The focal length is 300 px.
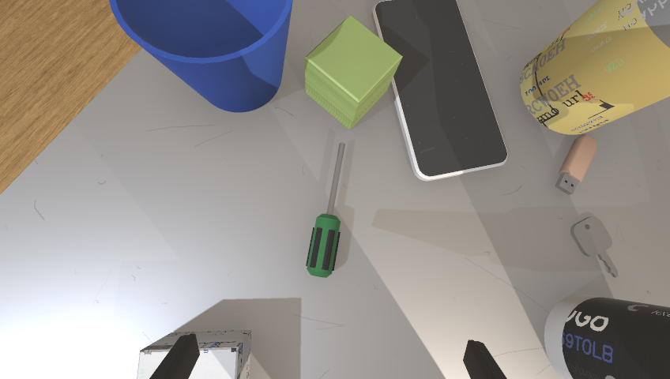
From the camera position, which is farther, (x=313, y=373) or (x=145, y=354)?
(x=313, y=373)

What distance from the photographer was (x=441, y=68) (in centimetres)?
23.2

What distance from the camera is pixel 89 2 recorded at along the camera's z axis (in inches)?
49.89

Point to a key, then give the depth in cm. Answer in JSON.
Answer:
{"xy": [593, 241], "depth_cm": 21.8}

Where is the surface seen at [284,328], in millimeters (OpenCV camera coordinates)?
(-33, 90, 192)

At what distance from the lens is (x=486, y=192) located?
0.731 feet

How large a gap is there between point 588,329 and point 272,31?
24.6cm

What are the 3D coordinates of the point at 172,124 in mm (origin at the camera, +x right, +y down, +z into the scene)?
(-118, -47, 215)

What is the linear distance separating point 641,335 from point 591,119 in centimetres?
13.9

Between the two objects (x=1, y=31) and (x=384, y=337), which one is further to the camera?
(x=1, y=31)

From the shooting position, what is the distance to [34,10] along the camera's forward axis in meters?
1.240

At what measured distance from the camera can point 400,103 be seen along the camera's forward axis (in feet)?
0.733

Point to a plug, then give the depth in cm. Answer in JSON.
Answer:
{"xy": [576, 163], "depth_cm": 22.5}

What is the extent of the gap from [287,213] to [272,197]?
0.016m

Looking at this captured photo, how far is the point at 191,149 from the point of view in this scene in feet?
0.695

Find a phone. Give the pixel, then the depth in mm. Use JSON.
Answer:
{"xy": [439, 89], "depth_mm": 228}

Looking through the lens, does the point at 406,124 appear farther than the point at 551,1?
No

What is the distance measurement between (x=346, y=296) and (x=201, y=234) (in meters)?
0.106

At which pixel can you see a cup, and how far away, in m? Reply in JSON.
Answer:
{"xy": [214, 36], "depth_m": 0.221}

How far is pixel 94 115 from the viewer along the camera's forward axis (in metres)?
0.211

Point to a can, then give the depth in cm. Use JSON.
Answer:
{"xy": [600, 67], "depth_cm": 17.7}

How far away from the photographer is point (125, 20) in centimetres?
14.4

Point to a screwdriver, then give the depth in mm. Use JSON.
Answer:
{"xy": [326, 231], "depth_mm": 190}
